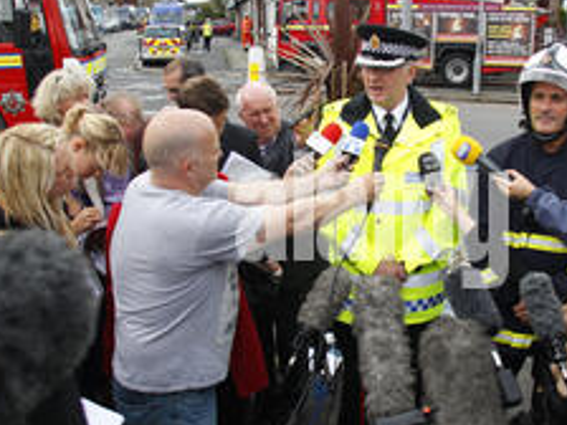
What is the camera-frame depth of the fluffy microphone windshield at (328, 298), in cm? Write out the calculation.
Edge pixels: (343, 267), (305, 331)
True size across the line of sight ~ 27.8 cm
Size in the image = sqrt((343 - 305)**2 + (331 - 267)**2) = 74 px
Focal length ~ 660 px
Distance from the camera = focal length * true size / size in the image = 660 * 27.8 / 74 = 247.9 cm
